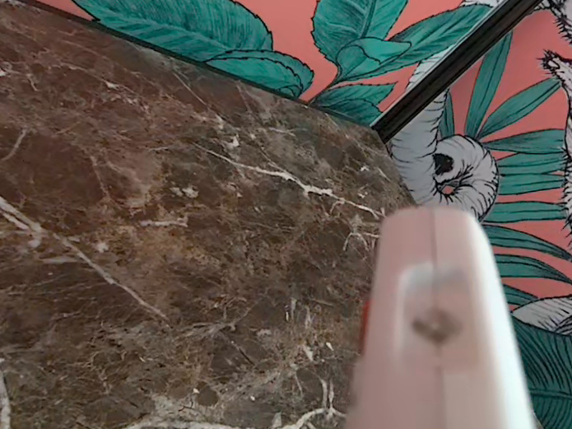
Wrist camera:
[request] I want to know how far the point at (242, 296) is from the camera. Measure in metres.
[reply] 0.485
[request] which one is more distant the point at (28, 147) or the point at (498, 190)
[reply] point at (498, 190)
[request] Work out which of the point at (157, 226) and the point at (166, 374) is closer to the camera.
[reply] point at (166, 374)
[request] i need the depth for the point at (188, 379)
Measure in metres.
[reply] 0.406
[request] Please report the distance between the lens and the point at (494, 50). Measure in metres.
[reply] 0.874
